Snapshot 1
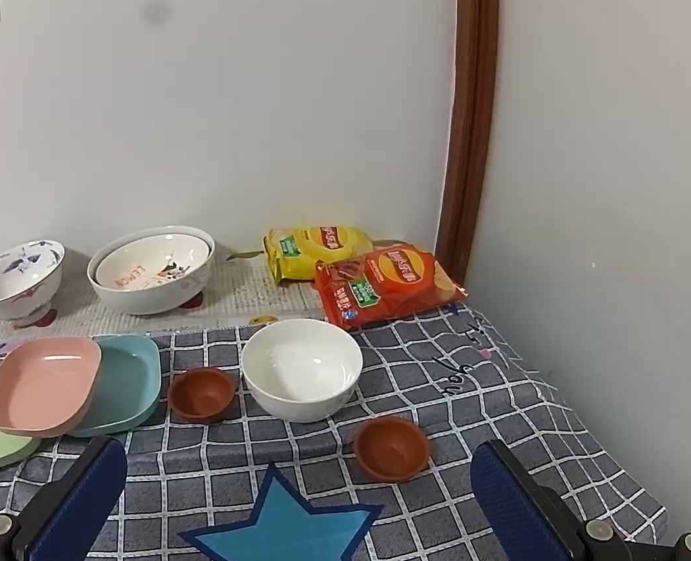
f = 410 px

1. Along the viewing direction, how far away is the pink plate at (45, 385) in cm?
35.1cm.
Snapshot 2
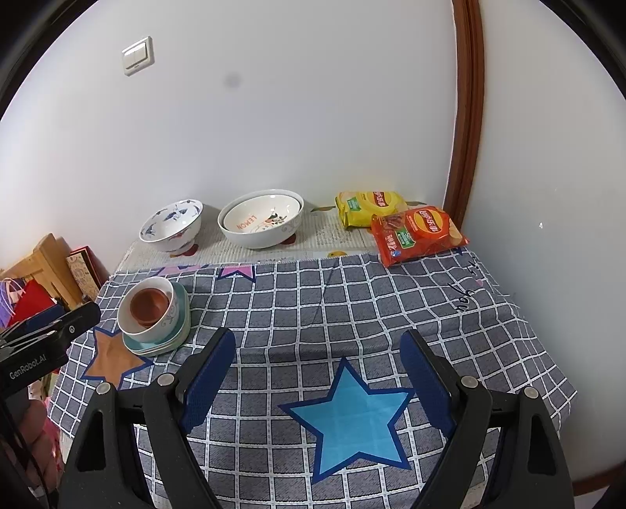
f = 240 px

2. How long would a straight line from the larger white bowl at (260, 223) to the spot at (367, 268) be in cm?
28.1cm.
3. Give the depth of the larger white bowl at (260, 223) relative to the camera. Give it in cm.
56.2cm.
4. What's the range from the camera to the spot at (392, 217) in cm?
45.0cm.
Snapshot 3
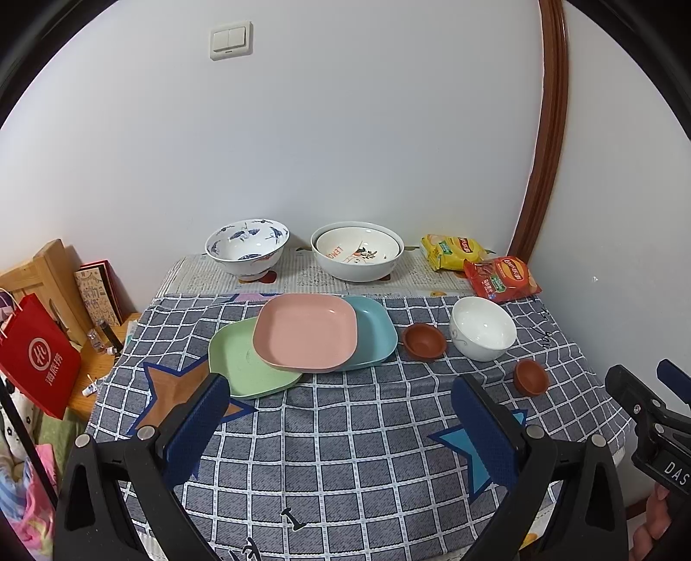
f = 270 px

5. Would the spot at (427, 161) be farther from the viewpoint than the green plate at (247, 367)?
Yes.
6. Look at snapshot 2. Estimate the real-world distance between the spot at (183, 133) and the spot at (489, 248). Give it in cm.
83.3cm.
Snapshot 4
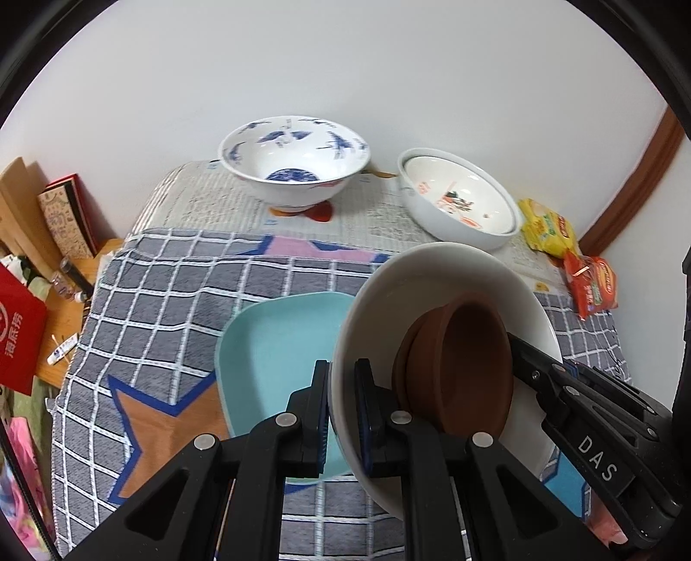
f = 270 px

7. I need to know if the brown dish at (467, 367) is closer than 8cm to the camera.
No.
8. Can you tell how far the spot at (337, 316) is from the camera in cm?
23.1cm.
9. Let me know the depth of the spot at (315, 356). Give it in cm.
22.0cm.
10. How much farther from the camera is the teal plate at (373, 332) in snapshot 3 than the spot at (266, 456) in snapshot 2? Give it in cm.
21.5cm.
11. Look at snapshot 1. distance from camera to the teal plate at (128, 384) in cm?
40.8cm.
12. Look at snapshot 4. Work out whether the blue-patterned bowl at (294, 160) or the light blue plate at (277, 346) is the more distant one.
The blue-patterned bowl.
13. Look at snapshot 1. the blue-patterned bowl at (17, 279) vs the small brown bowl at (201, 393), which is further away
The blue-patterned bowl.
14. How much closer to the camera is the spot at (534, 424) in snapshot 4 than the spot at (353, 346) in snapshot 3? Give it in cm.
25.0cm.
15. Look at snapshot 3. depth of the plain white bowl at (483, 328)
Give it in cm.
42.3cm.
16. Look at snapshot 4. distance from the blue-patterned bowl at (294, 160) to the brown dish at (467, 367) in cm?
35.0cm.
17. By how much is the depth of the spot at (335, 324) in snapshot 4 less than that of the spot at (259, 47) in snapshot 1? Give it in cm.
30.2cm.
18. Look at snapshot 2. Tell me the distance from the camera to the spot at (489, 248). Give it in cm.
52.1cm.
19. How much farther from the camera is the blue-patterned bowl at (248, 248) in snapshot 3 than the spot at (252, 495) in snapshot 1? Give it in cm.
26.8cm.
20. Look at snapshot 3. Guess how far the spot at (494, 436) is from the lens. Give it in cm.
7.0cm.
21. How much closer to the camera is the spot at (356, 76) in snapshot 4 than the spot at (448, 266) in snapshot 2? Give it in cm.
16.4cm.
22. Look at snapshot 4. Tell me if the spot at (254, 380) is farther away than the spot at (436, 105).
No.
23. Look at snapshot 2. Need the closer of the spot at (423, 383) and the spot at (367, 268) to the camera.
The spot at (423, 383).
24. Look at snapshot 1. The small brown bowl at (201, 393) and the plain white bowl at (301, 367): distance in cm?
11.4cm.
